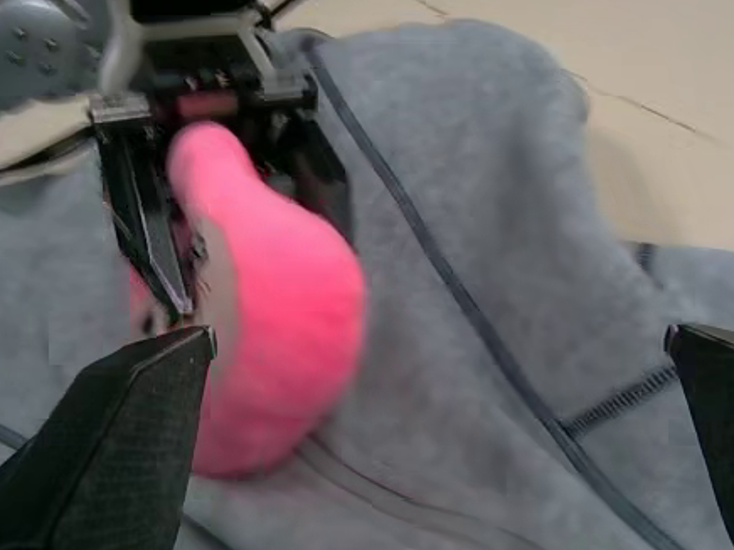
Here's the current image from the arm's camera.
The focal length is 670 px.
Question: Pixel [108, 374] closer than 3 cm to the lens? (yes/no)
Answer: No

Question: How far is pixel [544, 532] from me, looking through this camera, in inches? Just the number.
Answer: 6.7

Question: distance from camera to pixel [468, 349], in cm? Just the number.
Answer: 21.8

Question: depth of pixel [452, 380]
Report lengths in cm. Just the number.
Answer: 21.5

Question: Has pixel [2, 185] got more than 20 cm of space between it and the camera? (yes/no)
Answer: Yes

